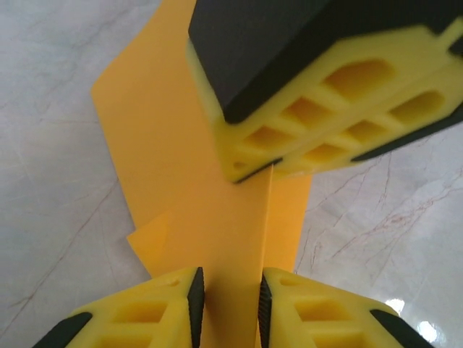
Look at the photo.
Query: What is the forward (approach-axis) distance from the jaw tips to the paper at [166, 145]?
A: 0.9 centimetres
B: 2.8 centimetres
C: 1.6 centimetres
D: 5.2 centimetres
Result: D
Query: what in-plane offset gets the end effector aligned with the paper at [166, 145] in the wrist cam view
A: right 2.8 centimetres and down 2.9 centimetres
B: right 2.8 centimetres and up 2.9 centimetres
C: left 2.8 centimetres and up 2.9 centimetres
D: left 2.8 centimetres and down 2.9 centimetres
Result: C
